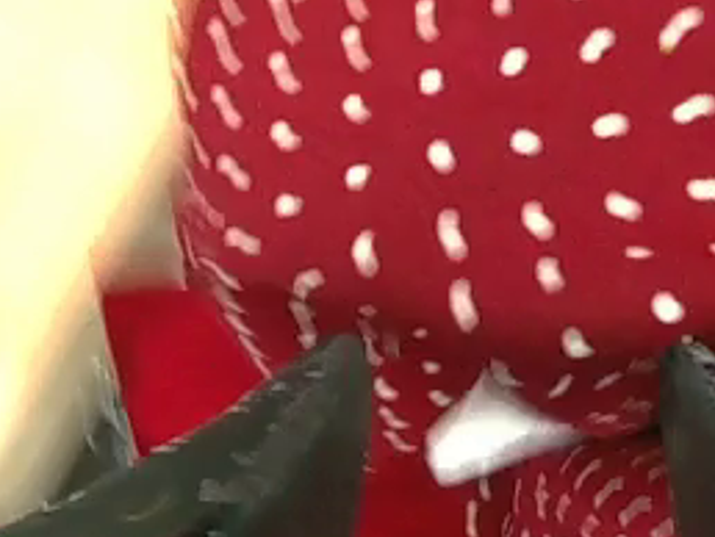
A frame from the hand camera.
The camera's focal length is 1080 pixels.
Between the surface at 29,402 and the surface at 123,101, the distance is fourteen centimetres.
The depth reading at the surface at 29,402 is fifty centimetres.
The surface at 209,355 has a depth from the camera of thirty-two centimetres.
